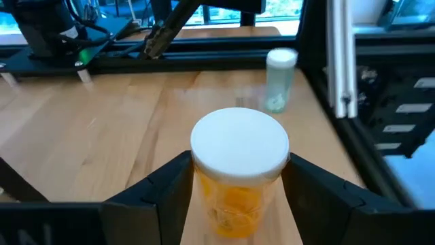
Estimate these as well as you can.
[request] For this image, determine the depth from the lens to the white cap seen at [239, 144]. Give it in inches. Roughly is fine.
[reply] Around 4 inches.
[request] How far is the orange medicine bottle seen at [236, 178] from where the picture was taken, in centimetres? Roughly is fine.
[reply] Maybe 9 centimetres.
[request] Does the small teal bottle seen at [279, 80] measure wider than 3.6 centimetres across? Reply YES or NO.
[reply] NO
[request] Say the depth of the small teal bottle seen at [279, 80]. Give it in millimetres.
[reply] Its depth is about 216 millimetres.
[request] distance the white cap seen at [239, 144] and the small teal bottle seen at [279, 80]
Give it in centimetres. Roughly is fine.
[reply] I'd say 14 centimetres.
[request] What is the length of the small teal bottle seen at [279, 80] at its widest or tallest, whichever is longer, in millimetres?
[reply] About 67 millimetres.
